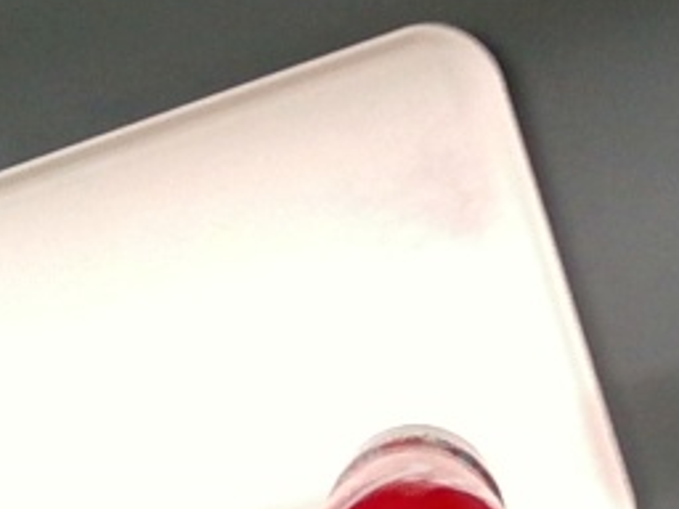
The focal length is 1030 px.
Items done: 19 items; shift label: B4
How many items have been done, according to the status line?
The status line says 19 items have been done.

Please estimate how far the surface at (14, 247) lies from the cream tray @ (104, 417).
Around 8.8 cm.

How far back from the lens is the surface at (393, 178)?
Around 46.4 cm.

Depth to the surface at (598, 123), please.
Around 45.1 cm.

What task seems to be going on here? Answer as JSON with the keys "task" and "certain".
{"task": "unclear from this single view", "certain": false}

what depth is the cream tray @ (104, 417) at
Around 48.9 cm.

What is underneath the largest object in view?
A dark grey surface

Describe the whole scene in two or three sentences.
A pale, cream-white tray-like object with a rounded corner fills most of the view, with a plain dark grey surface around it. At the bottom edge, part of a rounded, clear and red object is visible, but it is cut off by the frame.

